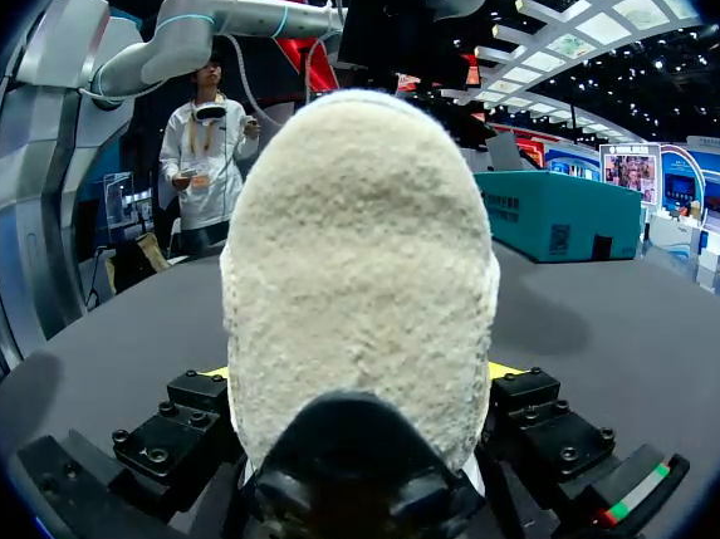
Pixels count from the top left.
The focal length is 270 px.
If I drew a straight line from the spot at (244, 260) to the spot at (289, 177), how long would it be in cm? Digits only.
2.1
Can you tell how far the spot at (538, 74) is from the camera in cm? Digits only.
358.6
Does the gap between the lens and the spot at (494, 454) exceed 3 cm?
Yes.
